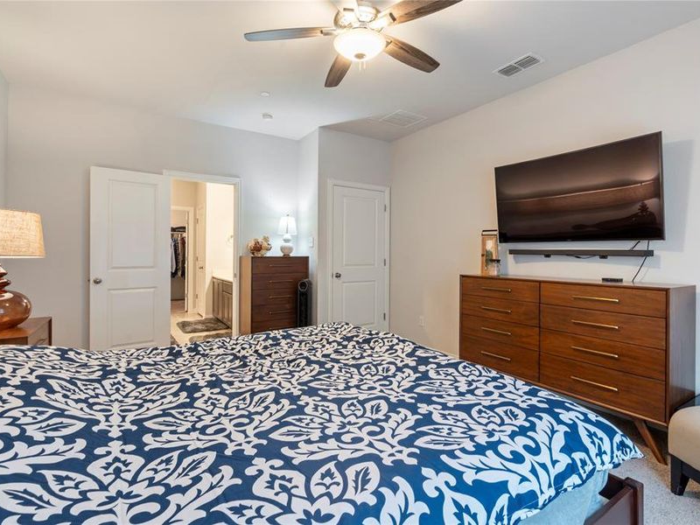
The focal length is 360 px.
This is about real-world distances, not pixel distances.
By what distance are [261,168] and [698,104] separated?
13.3 feet

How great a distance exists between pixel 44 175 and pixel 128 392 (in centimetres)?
320

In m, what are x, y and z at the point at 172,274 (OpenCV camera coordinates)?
(-3.80, 0.25, 7.96)

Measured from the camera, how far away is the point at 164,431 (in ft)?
3.50

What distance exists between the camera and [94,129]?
12.1 feet

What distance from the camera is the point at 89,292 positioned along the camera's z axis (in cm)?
363

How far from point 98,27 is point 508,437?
330 cm

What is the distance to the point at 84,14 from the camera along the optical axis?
2354mm

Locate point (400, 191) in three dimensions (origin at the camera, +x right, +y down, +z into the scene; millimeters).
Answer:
(663, -929, 4737)

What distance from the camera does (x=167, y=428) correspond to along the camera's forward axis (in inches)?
42.8

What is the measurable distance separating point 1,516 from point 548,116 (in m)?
3.78

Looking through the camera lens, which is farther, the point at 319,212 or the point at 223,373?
the point at 319,212

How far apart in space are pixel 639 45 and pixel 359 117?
7.97 feet

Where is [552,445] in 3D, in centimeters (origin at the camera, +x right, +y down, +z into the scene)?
(58, 52, 102)

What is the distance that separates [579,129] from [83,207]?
455 centimetres

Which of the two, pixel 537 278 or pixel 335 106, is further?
pixel 335 106

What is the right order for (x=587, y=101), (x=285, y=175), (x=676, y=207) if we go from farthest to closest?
1. (x=285, y=175)
2. (x=587, y=101)
3. (x=676, y=207)

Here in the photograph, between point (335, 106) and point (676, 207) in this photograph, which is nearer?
point (676, 207)

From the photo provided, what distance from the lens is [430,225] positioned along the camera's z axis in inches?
168

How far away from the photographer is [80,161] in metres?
3.63

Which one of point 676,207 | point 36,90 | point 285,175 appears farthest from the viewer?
point 285,175

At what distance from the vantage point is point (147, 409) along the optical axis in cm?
122

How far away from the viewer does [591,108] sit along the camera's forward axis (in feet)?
9.23
